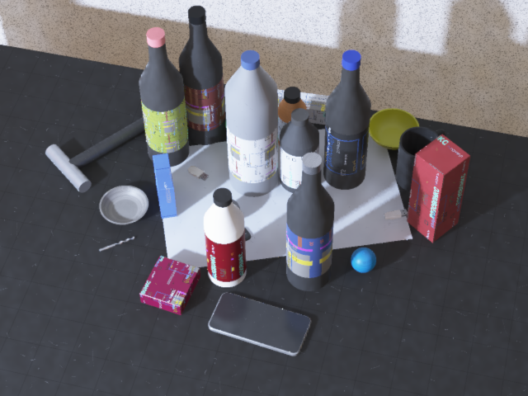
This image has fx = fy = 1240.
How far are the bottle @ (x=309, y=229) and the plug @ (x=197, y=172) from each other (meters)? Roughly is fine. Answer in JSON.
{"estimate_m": 0.4}
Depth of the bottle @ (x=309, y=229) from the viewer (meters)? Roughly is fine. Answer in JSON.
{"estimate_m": 1.9}
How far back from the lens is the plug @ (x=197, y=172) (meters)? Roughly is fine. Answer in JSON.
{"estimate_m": 2.2}
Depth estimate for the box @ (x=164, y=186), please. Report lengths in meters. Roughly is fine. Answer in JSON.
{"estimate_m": 2.1}
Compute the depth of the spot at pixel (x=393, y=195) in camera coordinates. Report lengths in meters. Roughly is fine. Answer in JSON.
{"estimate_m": 2.2}
